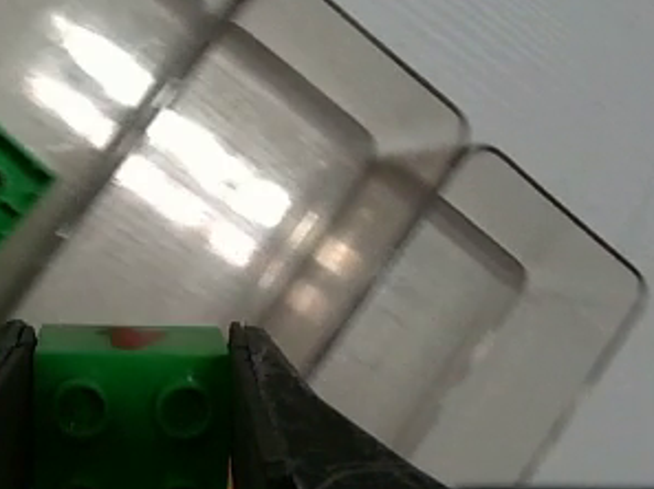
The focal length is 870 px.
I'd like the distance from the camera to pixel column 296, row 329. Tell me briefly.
Roughly 31.1 centimetres from the viewpoint.
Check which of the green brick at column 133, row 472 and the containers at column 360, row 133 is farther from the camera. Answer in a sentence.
The containers are more distant.
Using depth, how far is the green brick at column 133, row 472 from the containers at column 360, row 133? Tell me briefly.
About 20.5 centimetres.
